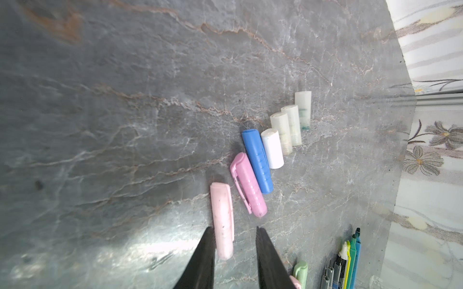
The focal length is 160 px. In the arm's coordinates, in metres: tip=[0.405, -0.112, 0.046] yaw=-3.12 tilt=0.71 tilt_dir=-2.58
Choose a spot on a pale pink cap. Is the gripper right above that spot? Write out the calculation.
Pale pink cap: pixel (222, 220)
Spot straight below the gripper: (210, 213)
Gap right in the picture ~ 0.007 m
Gap up in the picture ~ -0.005 m
Picture right, in the arm's axes = (cos(yaw), sin(yaw)) = (cos(-3.12), sin(-3.12)) = (-1.000, -0.022)
Picture up, in the arm's axes = (-sin(yaw), cos(yaw)) = (0.022, -1.000)
Move = gap right * picture right + gap up * picture up = 0.007 * (-1.000, -0.022) + (-0.005) * (0.022, -1.000) = (-0.007, 0.005) m
New position = tip + move = (0.405, -0.112) + (-0.007, 0.005) = (0.398, -0.107) m
Distance to move = sqrt((-0.007)**2 + 0.005**2) = 0.009 m
Lined up (within 0.02 m)? 0.009 < 0.02, so yes
